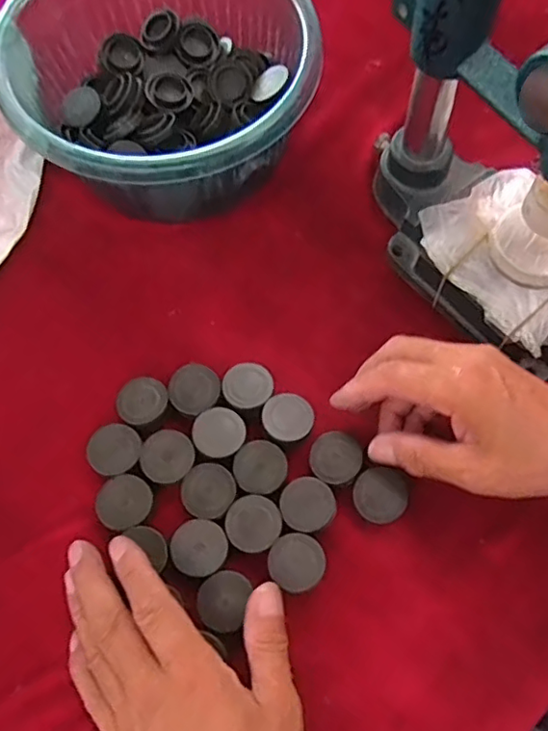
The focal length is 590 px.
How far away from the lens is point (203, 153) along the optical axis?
0.370 meters

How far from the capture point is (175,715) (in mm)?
280

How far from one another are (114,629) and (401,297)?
0.278 m

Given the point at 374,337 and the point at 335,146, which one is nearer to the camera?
the point at 374,337

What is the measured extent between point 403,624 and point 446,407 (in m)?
0.131

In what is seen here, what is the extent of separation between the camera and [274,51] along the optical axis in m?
0.464

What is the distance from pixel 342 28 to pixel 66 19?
8.87 inches

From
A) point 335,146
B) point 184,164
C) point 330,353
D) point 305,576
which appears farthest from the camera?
point 335,146

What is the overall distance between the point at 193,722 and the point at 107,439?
6.57 inches

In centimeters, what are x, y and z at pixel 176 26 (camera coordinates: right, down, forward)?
(-7.3, -25.7, 46.4)

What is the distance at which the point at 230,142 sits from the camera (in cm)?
37.6

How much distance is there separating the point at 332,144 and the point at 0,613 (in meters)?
0.393

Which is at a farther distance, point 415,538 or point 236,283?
point 236,283

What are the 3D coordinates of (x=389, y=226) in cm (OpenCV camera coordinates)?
(8.6, -10.3, 43.8)

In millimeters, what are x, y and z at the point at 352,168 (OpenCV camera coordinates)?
(61, -151, 456)

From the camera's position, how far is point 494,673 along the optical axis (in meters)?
0.320

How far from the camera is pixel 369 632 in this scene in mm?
330

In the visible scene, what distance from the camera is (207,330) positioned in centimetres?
41.5

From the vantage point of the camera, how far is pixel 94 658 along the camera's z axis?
30.9 centimetres

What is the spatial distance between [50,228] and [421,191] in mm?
271

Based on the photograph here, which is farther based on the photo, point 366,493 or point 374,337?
point 374,337

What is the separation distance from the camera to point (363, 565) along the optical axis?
34.1 centimetres

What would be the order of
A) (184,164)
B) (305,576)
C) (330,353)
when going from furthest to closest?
1. (330,353)
2. (184,164)
3. (305,576)
